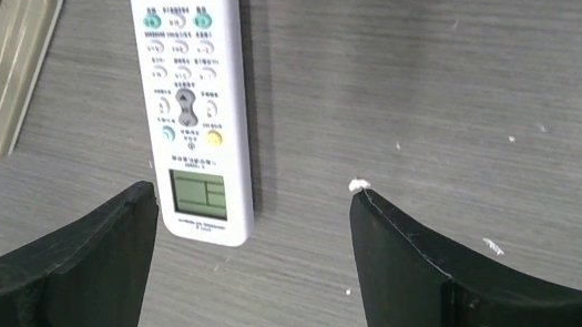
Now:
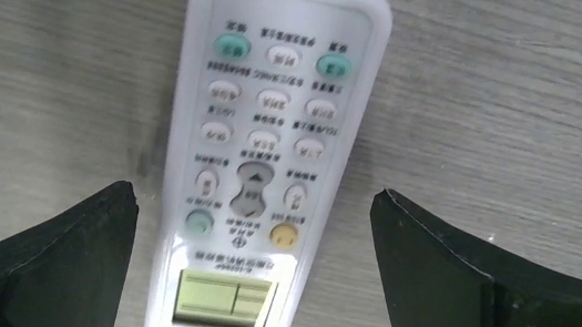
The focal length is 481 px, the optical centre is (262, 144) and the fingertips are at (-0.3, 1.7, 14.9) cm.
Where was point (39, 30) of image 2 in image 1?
[96, 40]
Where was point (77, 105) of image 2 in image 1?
[118, 80]
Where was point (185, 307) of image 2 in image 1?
[181, 201]
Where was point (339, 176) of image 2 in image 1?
[234, 93]
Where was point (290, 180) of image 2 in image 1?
[204, 98]
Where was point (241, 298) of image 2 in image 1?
[210, 192]
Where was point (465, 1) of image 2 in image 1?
out of view
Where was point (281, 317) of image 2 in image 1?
[237, 206]
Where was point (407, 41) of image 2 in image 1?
[274, 1]
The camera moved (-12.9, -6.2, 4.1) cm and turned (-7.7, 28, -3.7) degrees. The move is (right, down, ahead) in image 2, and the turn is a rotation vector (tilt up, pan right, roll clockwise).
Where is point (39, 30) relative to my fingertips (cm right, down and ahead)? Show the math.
Match in image 1: (96, 40)
Lens distortion: small
Corrected for the turn = (96, 40) rotated by (7.7, -28, 3.7) degrees = (-261, -114)
Shift in x = -261 - 39 = -300 px
Pixels from centre = -261 - 262 = -523 px
Depth = (focal length × move right - pixels from centre × move ahead) / shift = (481 × (-12.9) - (-523) × 4.1) / (-300) = (-6204.9 - (-2144.3)) / (-300) = -4060.6 / (-300) = 13.5 cm
Right of the camera = (x - centre x) × depth / focal length = (39 - 262) × 13.5 / 481 = -6.3 cm
Down from the camera = (y - centre y) × depth / focal length = (30 - 144) × 13.5 / 481 = -3.2 cm
From the fingertips = (right, down, depth) - fingertips = (-6.3, -3.2, 13.5) - (-0.3, 1.7, 14.9) = (-6.0, -4.9, -1.4) cm
Would the fingertips close on that exact spot? no
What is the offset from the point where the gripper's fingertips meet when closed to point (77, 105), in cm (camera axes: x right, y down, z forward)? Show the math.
Match in image 1: (118, 80)
Lens distortion: small
Corrected for the turn = (118, 80) rotated by (7.7, -28, 3.7) degrees = (-217, -47)
Shift in x = -217 - 77 = -294 px
Pixels from centre = -217 - 262 = -479 px
Depth = (focal length × move right - pixels from centre × move ahead) / shift = (481 × (-12.9) - (-479) × 4.1) / (-294) = (-6204.9 - (-1963.9)) / (-294) = -4241 / (-294) = 14.4 cm
Right of the camera = (x - centre x) × depth / focal length = (77 - 262) × 14.4 / 481 = -5.5 cm
Down from the camera = (y - centre y) × depth / focal length = (105 - 144) × 14.4 / 481 = -1.2 cm
From the fingertips = (right, down, depth) - fingertips = (-5.5, -1.2, 14.4) - (-0.3, 1.7, 14.9) = (-5.2, -2.9, -0.5) cm
Would the fingertips close on that exact spot? no
